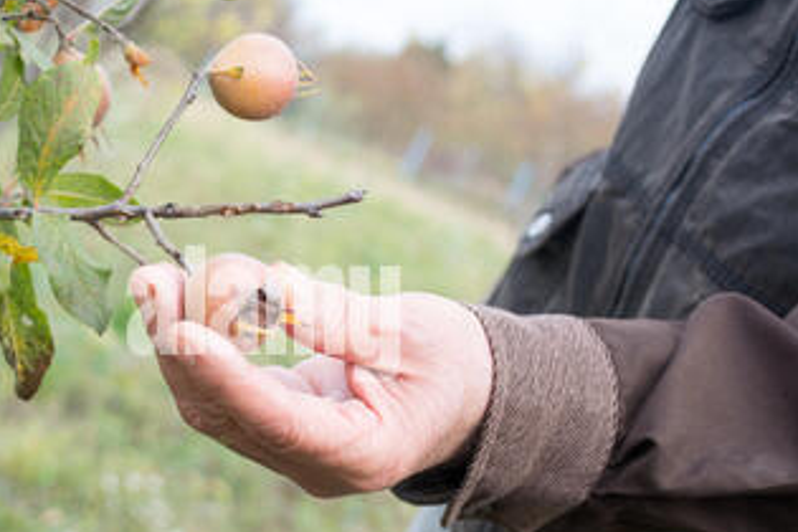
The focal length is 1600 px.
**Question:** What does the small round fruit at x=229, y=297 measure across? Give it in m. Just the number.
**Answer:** 0.036

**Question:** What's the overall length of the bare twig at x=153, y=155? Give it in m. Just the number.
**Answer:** 0.071

